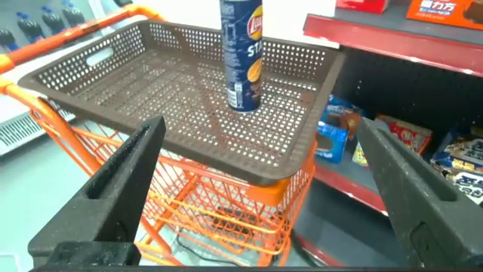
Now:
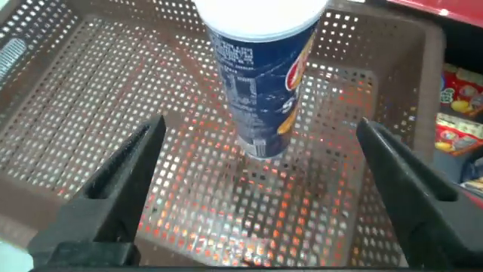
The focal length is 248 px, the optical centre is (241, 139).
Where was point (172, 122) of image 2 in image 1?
[189, 95]
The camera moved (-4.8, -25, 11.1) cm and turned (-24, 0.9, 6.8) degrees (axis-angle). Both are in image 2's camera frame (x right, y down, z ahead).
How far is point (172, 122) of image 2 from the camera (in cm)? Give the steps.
Same point in image 1: (189, 95)
Lens distortion: small
With the camera's turn undone = (189, 95) rotated by (24, -0.9, -6.8) degrees = (162, -20)
Shift in y = -20 − 122 = -142 px
Pixels from centre = -20 − 139 = -159 px
Depth = (focal length × move down − pixels from centre × move ahead) / shift = (248 × (-25) − (-159) × 11.1) / (-142) = (-6200 − (-1764.9)) / (-142) = -4435.1 / (-142) = 31.2 cm
